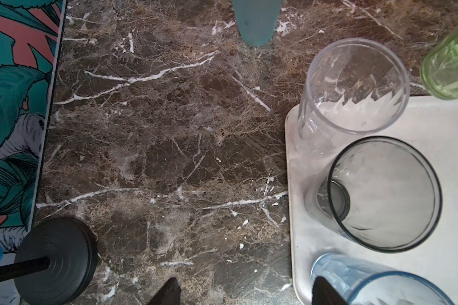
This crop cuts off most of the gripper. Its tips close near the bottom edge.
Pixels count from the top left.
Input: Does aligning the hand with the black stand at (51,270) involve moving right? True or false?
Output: false
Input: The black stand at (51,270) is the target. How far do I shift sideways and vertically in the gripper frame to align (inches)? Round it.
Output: You'd move 10 in left and 6 in down.
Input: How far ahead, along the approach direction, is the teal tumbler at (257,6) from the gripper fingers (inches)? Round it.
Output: The teal tumbler at (257,6) is 11 in ahead.
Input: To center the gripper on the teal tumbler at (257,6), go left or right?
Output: Easy: right.
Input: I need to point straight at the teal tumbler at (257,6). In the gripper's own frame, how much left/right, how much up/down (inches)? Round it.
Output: You'd move 1 in right and 6 in up.
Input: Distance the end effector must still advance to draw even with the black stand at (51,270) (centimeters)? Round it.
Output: I'd say 13 cm.
